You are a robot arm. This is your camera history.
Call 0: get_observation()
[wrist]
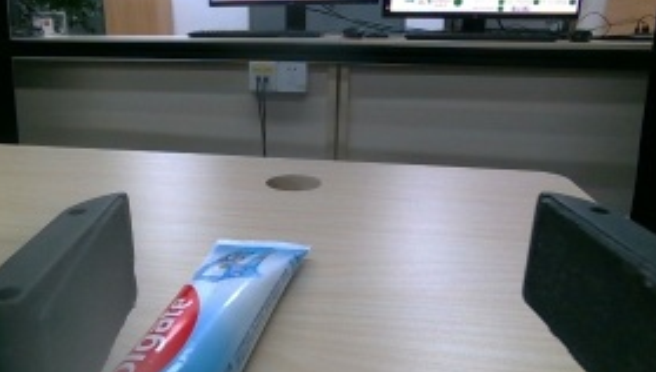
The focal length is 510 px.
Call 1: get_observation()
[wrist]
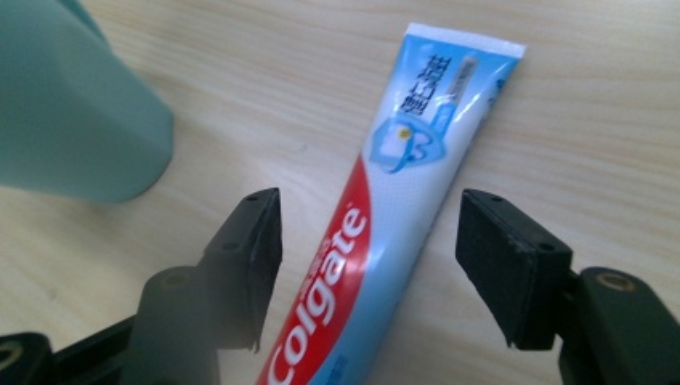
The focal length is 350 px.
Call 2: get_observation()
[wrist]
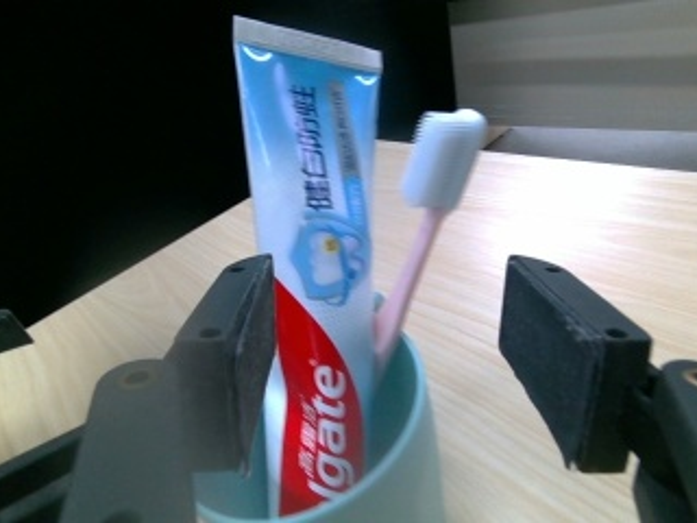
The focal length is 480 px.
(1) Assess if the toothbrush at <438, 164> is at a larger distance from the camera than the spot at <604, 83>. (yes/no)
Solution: no
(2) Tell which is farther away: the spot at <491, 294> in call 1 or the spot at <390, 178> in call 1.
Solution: the spot at <390, 178> in call 1
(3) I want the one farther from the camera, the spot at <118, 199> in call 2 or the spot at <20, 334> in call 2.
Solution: the spot at <118, 199> in call 2
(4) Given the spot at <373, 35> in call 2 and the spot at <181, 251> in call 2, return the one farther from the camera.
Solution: the spot at <373, 35> in call 2
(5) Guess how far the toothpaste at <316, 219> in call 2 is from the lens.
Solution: about 6.0 in
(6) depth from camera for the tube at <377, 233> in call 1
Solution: about 5.2 in
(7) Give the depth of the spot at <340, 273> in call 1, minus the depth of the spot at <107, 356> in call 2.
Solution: -10.1 in
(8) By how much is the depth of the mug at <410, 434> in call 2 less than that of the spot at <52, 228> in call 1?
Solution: 2.9 in
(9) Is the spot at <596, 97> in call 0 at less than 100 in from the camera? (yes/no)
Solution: yes
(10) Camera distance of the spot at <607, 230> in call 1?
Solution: about 5.6 in
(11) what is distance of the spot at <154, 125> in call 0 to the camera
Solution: about 62.1 in
